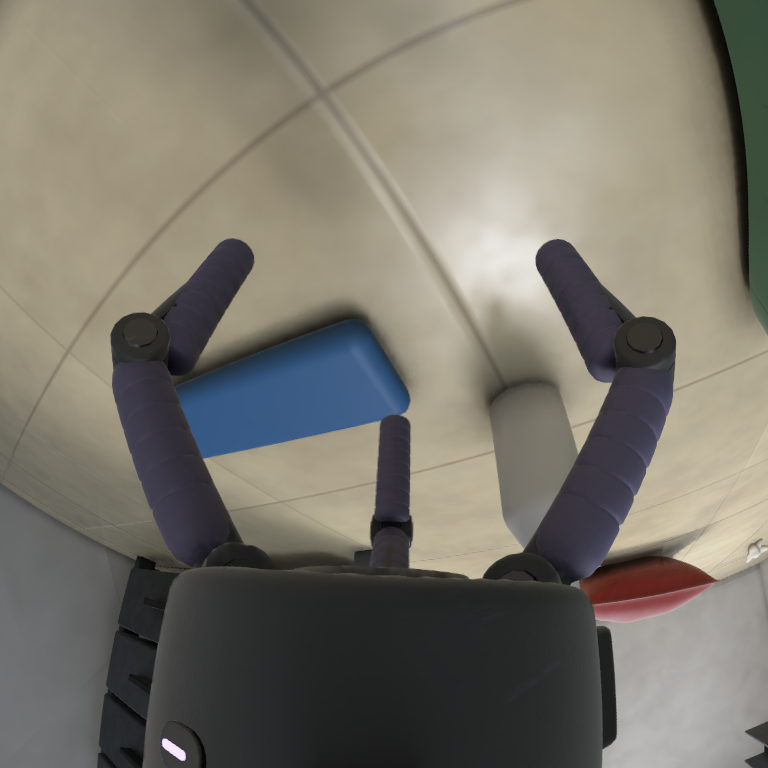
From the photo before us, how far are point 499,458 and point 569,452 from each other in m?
0.057

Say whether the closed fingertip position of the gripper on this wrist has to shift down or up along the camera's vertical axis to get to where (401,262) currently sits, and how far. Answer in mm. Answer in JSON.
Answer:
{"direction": "up", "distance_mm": 56}

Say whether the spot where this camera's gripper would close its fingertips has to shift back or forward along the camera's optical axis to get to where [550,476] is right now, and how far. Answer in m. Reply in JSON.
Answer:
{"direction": "forward", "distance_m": 0.115}

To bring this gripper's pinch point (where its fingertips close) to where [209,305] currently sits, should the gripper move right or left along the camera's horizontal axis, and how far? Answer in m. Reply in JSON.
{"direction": "left", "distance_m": 0.047}

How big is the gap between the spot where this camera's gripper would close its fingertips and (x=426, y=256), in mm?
117

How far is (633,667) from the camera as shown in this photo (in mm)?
2070

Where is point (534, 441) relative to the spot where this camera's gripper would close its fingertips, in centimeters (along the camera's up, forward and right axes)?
(-6.5, 13.8, 11.0)

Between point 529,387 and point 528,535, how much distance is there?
0.402ft

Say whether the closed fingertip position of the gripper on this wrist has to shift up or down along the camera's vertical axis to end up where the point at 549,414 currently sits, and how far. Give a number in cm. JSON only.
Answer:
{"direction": "down", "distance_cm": 4.6}

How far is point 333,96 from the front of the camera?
0.505 feet

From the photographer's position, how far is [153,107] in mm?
148

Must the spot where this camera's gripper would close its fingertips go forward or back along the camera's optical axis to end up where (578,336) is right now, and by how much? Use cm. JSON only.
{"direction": "back", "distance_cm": 5.0}

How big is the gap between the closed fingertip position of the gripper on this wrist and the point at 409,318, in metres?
0.140

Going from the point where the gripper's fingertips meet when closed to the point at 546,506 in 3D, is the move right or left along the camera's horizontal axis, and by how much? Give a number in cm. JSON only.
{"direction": "right", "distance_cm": 10.9}

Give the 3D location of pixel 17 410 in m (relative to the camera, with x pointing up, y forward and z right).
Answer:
(-0.044, 0.411, -0.608)

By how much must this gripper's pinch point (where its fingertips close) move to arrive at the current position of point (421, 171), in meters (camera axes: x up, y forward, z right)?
(0.096, 0.057, 0.017)

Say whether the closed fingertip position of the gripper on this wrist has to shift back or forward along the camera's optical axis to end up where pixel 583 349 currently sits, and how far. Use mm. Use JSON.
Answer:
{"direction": "back", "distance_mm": 51}

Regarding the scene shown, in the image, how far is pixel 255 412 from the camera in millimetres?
309

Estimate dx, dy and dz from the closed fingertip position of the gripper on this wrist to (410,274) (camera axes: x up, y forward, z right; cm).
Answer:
(5.0, 10.9, 1.4)

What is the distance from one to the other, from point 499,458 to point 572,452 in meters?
0.059
